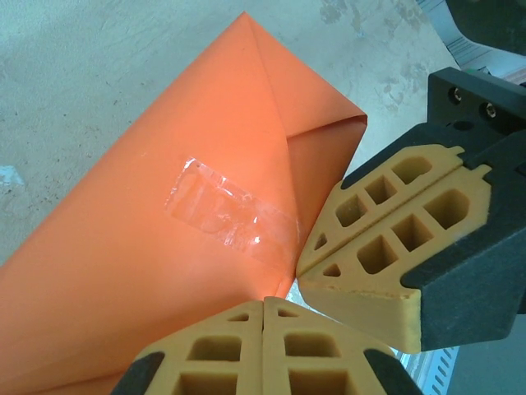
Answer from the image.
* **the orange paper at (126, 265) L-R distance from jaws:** Left by 3.4cm
